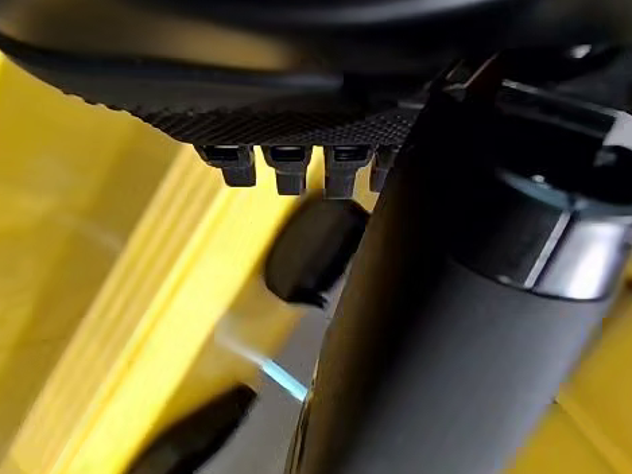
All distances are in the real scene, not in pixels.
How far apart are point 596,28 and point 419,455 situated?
2.60 inches

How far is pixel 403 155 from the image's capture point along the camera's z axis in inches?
2.41

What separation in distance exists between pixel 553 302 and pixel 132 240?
0.266m

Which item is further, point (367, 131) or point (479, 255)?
point (367, 131)

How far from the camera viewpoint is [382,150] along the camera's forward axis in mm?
113

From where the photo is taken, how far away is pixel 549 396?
0.199 feet

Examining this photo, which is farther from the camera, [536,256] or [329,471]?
[329,471]

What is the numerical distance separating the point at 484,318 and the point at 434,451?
28 millimetres

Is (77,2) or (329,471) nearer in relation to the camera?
(77,2)

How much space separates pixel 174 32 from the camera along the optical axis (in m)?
0.049

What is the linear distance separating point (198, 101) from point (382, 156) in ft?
0.230

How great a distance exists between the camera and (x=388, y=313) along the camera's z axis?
0.061 meters

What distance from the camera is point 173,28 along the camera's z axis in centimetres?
4.8

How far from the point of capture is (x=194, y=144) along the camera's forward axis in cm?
9.5

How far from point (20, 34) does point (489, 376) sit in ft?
0.254

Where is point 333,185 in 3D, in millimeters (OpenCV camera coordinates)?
(6, -18, 143)

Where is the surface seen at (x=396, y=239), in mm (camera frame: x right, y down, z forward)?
(12, 0, 59)

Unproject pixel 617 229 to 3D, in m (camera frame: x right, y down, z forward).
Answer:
(0.035, -0.001, 0.047)

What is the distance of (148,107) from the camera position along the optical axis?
0.211 ft

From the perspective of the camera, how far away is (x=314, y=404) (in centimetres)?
8.2
